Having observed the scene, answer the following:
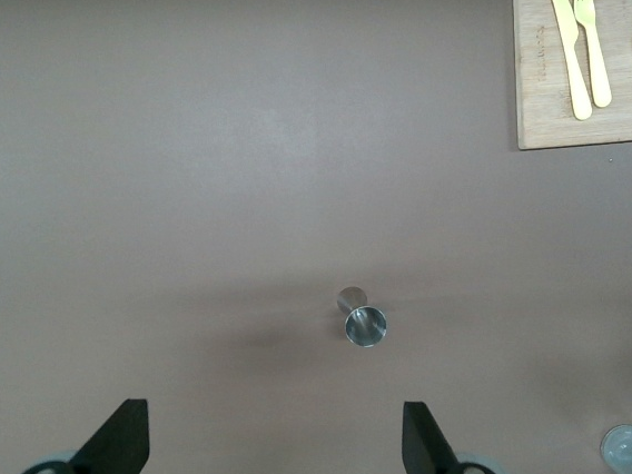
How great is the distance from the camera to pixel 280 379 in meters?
0.606

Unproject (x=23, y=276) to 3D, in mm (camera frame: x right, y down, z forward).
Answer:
(-399, 54, 573)

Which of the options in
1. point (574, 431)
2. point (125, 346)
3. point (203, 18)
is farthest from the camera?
point (574, 431)

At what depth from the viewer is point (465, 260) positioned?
600mm

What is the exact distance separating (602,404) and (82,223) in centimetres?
78.2

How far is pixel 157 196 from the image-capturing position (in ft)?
1.874

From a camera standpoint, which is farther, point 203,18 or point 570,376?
point 570,376

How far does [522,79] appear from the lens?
563 millimetres

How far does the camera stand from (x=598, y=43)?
1.813ft

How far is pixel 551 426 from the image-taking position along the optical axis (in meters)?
0.632

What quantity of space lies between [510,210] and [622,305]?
0.218 meters

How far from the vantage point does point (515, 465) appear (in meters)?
0.636

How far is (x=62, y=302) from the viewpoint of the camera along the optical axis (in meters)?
0.579

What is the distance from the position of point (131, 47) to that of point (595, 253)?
685 mm

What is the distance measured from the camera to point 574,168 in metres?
0.593

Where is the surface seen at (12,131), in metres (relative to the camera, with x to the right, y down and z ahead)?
(-0.398, -0.138, 0.553)

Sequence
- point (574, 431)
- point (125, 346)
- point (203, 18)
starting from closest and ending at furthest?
point (203, 18) → point (125, 346) → point (574, 431)

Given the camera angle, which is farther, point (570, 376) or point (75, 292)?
point (570, 376)

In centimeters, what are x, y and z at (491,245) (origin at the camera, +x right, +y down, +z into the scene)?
(24.2, 1.2, 60.0)

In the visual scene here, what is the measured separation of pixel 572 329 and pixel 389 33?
0.483 m

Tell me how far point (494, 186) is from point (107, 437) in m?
0.573

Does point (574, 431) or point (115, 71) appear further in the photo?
point (574, 431)

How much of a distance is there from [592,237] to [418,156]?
27.1cm
